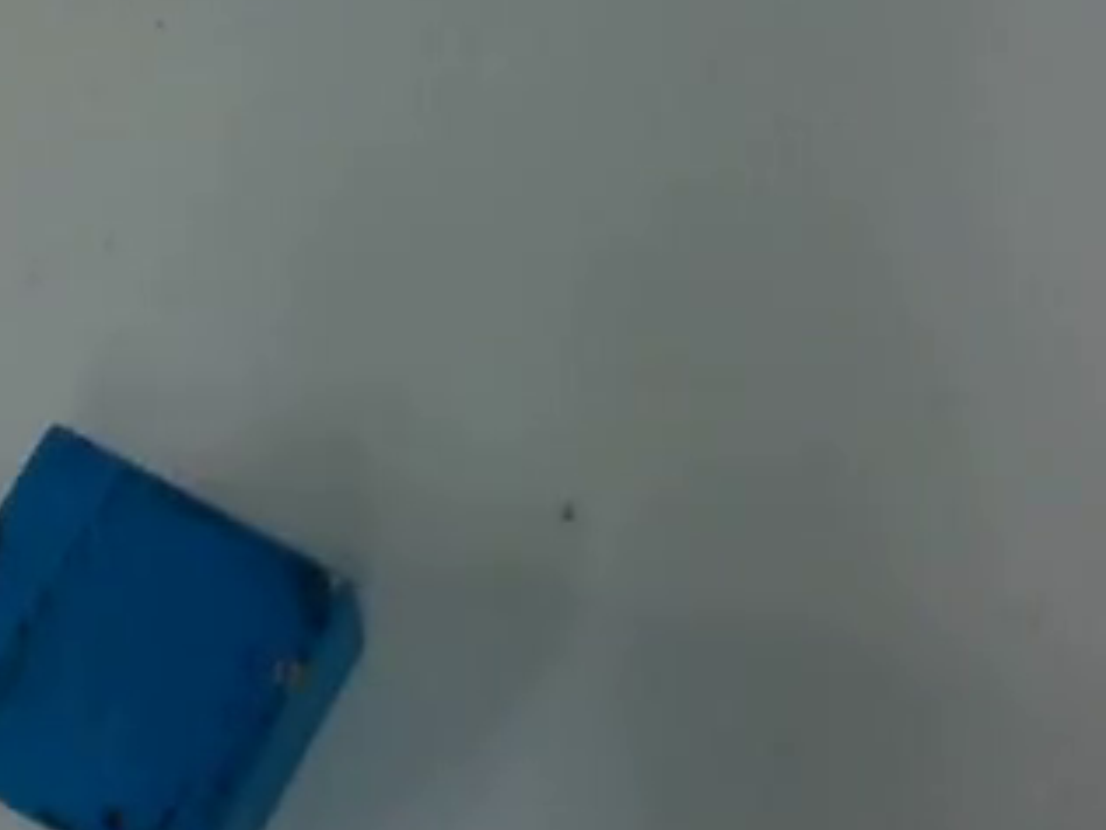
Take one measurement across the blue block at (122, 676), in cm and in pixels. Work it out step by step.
Actual span: about 4.8 cm
Edge pixels: (43, 821), (215, 508)
Apparent span = sqrt((215 - 43)^2 + (821 - 508)^2) = 357 px
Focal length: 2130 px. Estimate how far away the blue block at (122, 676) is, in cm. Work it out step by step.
Distance from the camera = focal length * actual span / apparent span = 2130 * 4.8 / 357 = 28.6 cm
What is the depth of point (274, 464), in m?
0.344
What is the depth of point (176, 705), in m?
0.286
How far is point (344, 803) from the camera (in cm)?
33.2
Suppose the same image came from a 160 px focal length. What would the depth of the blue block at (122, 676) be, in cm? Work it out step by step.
Distance from the camera = focal length * actual span / apparent span = 160 * 4.8 / 357 = 2.2 cm
